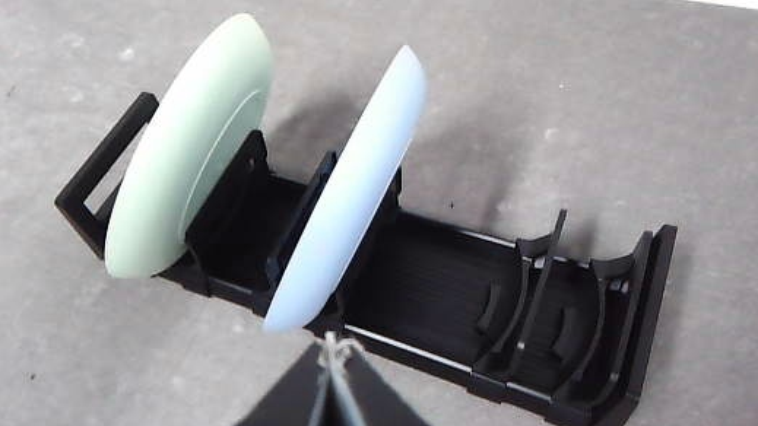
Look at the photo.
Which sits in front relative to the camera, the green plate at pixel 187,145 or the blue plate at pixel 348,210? blue plate
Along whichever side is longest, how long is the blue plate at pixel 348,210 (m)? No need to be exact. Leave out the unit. 0.16
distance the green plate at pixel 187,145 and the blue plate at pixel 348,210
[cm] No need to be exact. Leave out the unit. 11
